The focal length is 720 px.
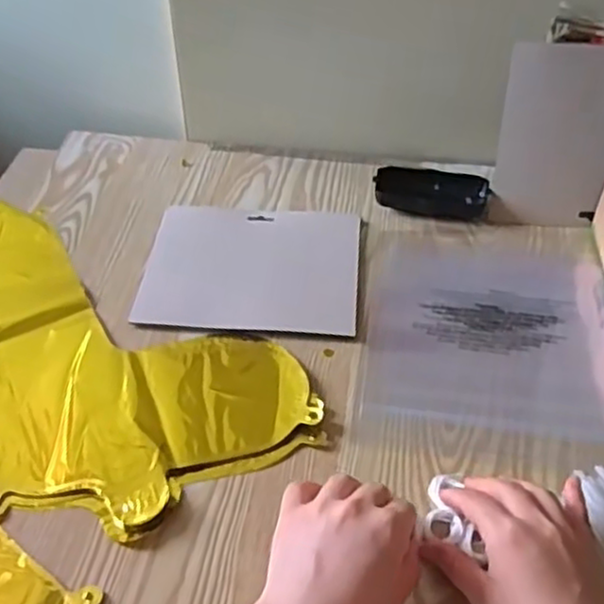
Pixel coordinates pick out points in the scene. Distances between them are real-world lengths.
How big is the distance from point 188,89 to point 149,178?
0.12 meters

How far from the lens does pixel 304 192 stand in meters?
0.77

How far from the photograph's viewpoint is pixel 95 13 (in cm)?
126.7

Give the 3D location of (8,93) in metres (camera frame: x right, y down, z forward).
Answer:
(-0.495, -0.351, 1.195)

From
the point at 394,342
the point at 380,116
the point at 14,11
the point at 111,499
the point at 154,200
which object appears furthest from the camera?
the point at 14,11

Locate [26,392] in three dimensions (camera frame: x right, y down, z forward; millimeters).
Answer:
(-219, 72, 559)

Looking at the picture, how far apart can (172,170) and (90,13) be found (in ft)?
2.08

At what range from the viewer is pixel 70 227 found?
71.9cm

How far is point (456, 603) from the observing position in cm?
43.9

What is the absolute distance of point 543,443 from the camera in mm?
527

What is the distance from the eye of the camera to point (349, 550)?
386mm

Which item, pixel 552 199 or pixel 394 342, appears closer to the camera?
pixel 394 342

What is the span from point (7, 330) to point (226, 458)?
0.794 feet

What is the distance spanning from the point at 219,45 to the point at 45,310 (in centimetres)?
37.0

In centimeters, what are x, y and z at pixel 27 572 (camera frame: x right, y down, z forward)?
(-17.5, 17.3, 44.7)

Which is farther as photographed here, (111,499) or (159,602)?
(111,499)

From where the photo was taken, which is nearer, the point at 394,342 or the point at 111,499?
the point at 111,499

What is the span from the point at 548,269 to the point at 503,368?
0.482 ft

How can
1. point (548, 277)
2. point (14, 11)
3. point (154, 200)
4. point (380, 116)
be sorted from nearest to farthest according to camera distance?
point (548, 277)
point (154, 200)
point (380, 116)
point (14, 11)

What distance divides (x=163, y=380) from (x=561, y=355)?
0.32 m

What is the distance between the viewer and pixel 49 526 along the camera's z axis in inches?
18.70

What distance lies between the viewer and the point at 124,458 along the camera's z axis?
506 millimetres

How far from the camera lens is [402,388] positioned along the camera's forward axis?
22.33 inches
